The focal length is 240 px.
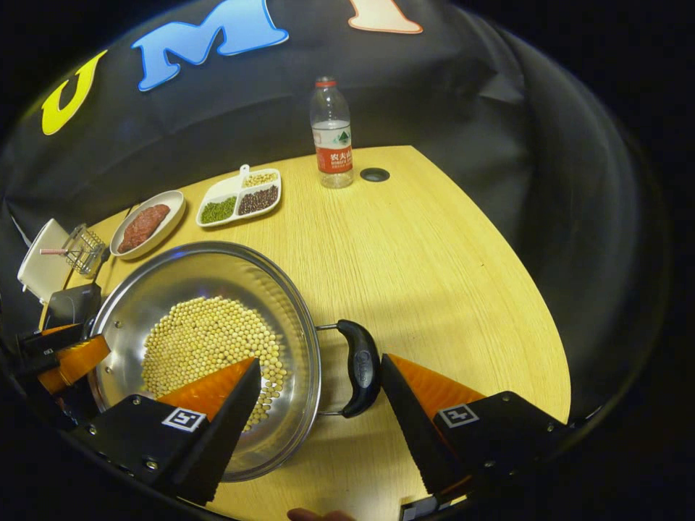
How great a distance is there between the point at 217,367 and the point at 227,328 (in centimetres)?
5.1

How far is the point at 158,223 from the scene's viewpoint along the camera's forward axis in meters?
0.361

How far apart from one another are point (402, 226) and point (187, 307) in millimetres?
307

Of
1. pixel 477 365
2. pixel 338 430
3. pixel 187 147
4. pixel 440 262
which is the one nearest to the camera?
pixel 338 430

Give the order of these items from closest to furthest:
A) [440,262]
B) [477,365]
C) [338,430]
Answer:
[338,430] → [477,365] → [440,262]

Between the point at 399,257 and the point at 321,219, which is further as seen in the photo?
the point at 321,219

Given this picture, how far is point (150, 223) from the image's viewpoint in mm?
347

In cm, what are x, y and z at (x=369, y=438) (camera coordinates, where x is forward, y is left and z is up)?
(14.2, -2.6, -17.0)

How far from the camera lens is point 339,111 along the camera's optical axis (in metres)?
0.283

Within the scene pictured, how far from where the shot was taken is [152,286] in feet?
0.677

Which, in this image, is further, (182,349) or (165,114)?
(165,114)

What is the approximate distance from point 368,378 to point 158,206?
0.544m

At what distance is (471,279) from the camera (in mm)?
248

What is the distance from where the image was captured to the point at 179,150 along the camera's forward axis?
0.388 metres

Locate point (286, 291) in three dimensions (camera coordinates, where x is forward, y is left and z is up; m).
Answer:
(0.172, 0.047, -0.027)

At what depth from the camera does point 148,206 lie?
0.396 m

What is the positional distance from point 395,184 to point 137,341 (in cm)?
48.3

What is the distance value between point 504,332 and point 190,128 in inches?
26.94

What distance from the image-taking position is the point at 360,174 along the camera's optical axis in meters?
0.419

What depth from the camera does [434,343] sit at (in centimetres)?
20.1

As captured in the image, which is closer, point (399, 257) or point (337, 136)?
point (399, 257)

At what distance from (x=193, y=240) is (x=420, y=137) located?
22.28 inches

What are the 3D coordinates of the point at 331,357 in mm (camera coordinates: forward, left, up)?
(198, 13, -101)
